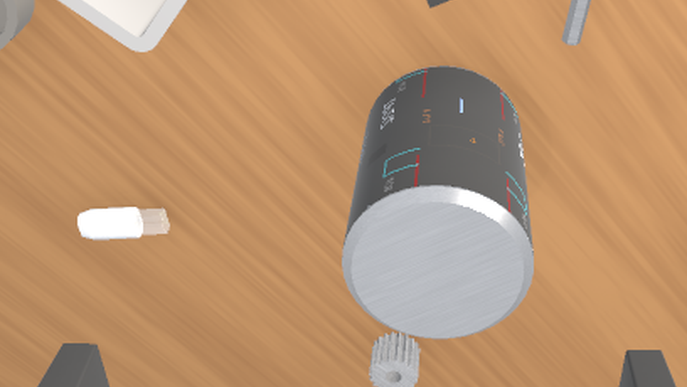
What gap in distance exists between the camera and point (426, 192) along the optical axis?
32.3cm

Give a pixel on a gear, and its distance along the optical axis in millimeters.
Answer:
(394, 362), 487 millimeters

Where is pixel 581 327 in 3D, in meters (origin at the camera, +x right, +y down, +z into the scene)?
(0.132, 0.074, 0.487)

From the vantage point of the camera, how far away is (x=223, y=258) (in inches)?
19.23

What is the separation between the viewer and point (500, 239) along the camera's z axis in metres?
0.327

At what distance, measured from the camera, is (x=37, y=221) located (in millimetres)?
488

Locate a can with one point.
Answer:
(440,207)

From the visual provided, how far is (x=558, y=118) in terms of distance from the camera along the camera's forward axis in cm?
42.0

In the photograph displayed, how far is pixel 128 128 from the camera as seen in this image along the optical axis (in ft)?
1.477

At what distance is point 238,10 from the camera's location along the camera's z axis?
0.410 m

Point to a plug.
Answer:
[122,222]

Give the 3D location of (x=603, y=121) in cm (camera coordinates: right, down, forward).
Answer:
(12.3, -3.4, 41.8)

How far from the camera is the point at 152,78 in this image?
17.06 inches
